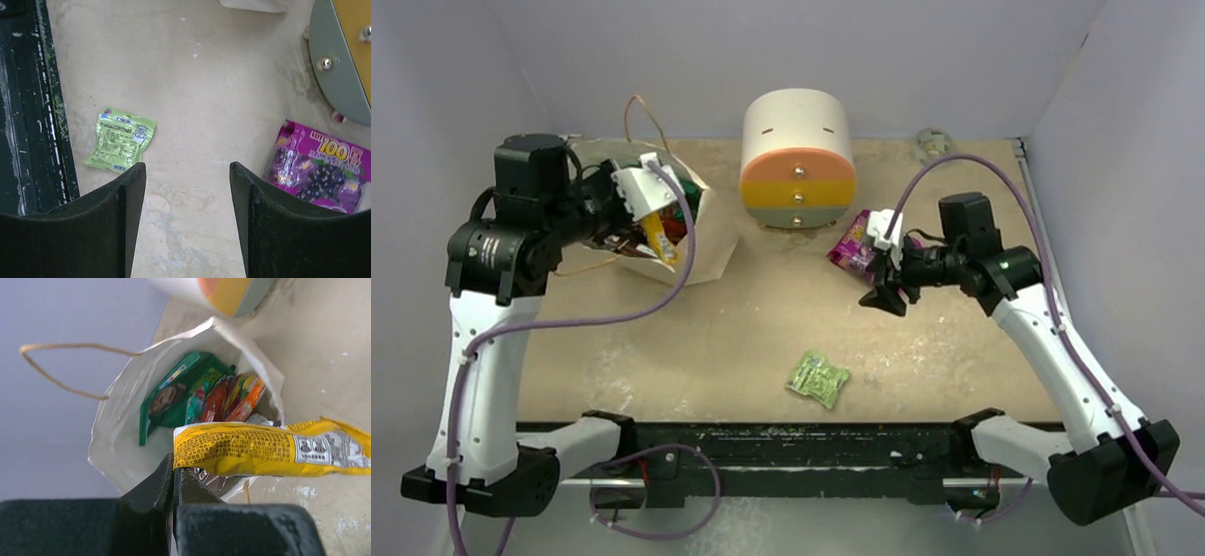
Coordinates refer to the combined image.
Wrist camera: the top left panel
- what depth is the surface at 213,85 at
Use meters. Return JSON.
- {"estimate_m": 0.385}
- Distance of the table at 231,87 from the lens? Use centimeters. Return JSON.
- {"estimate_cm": 38.7}
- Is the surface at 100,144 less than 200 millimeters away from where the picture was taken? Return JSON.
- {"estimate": false}
